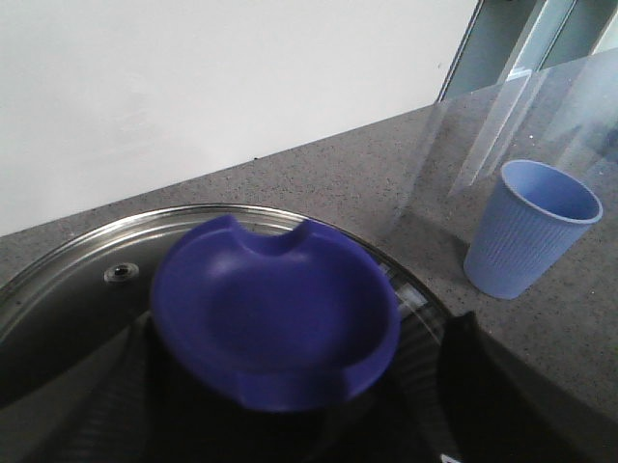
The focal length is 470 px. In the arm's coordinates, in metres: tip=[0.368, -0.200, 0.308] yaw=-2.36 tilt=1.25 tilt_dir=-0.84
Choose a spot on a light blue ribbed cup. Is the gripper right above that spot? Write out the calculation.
Light blue ribbed cup: at (539, 209)
Spot straight below the gripper: (307, 347)
Gap right in the image ≈ 0.186 m
Gap up in the image ≈ 0.203 m
Image right, in the arm's axes = (cos(yaw), sin(yaw)) = (cos(-2.36), sin(-2.36)) = (-0.710, -0.704)
Image up, in the arm's axes = (-sin(yaw), cos(yaw)) = (0.704, -0.710)
Move = gap right × image right + gap up × image up = 0.186 × (-0.710, -0.704) + 0.203 × (0.704, -0.710) = (0.011, -0.275) m
New position = tip + move = (0.368, -0.200) + (0.011, -0.275) = (0.379, -0.475) m
Length of the move = √(0.011² + (-0.275)²) = 0.275 m
Lined up (within 0.02 m)? 0.275 ≥ 0.02, so no
